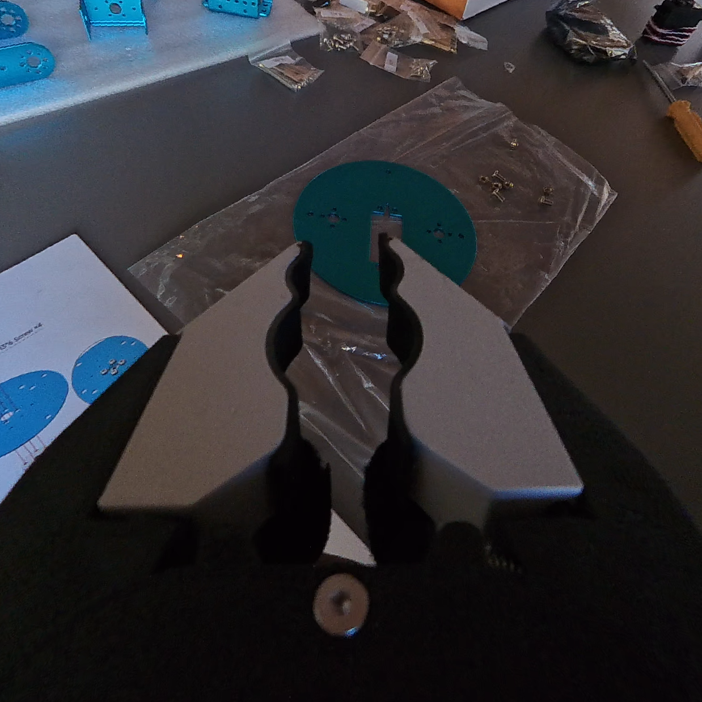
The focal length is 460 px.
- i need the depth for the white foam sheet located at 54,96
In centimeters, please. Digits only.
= 28.8
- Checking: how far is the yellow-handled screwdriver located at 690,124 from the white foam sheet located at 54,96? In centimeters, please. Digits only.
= 50.5
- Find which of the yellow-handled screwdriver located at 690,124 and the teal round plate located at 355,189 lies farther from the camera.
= yellow-handled screwdriver
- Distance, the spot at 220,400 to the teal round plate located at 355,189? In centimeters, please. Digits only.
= 24.8
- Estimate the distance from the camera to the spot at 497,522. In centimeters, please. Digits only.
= 6.7
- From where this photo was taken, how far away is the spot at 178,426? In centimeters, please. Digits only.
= 7.7
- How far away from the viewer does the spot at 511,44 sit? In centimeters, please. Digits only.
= 41.1
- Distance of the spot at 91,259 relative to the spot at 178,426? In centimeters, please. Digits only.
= 21.4
